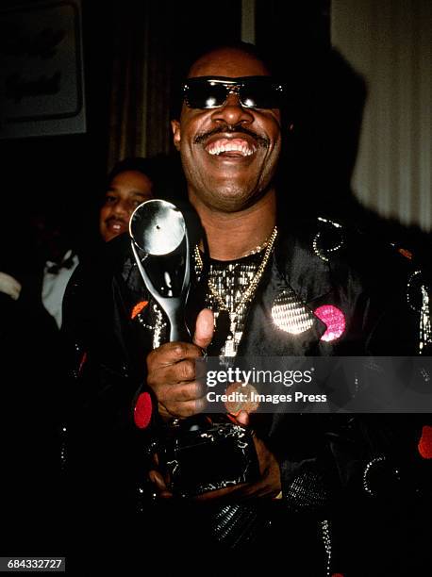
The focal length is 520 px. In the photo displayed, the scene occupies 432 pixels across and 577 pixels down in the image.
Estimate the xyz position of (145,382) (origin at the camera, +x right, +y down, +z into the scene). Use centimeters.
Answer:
(-15, 20, 108)

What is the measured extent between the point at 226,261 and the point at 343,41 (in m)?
2.46

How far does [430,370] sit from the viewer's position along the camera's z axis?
120 cm

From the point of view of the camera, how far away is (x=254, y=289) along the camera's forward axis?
4.58 feet

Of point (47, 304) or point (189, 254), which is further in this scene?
point (47, 304)

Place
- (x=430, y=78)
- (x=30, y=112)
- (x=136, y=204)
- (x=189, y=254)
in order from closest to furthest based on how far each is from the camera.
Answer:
(x=189, y=254)
(x=136, y=204)
(x=430, y=78)
(x=30, y=112)

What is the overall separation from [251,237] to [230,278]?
136 mm

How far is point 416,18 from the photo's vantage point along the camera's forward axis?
10.4 feet

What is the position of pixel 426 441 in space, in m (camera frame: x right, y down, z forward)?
(0.47, 0.34, 1.15)

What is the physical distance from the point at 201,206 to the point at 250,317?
1.20ft

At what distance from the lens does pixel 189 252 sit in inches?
41.1

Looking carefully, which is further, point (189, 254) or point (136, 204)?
point (136, 204)

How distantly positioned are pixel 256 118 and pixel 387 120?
220 centimetres

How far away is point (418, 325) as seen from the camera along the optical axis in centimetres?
123

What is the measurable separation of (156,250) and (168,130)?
9.03ft

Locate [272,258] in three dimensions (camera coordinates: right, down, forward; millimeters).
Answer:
(154, -82, 1420)

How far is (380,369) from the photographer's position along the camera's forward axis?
47.3 inches

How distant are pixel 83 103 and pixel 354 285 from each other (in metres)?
2.96

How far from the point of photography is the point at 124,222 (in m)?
2.57

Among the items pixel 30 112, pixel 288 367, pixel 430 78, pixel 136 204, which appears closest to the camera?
pixel 288 367

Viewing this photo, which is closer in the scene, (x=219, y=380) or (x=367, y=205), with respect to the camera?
(x=219, y=380)

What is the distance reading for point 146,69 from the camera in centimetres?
358

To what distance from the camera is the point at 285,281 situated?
1374 millimetres
